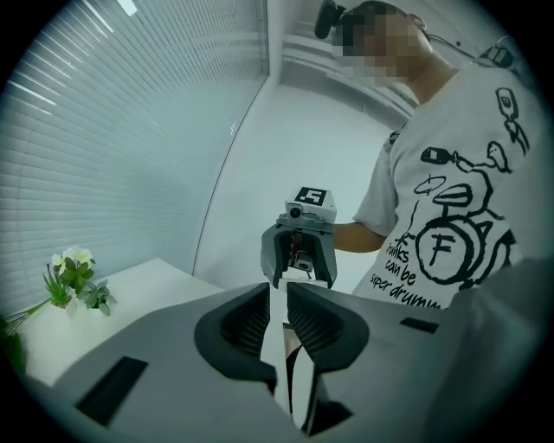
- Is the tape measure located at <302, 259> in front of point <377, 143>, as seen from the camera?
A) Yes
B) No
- A)
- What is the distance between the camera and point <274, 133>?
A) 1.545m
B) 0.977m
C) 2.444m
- B)
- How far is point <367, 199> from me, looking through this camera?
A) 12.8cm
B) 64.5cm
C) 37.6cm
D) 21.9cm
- C)
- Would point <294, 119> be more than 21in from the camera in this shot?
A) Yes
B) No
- A)
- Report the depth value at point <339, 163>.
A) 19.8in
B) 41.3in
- B)
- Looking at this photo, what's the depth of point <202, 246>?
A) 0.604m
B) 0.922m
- B)
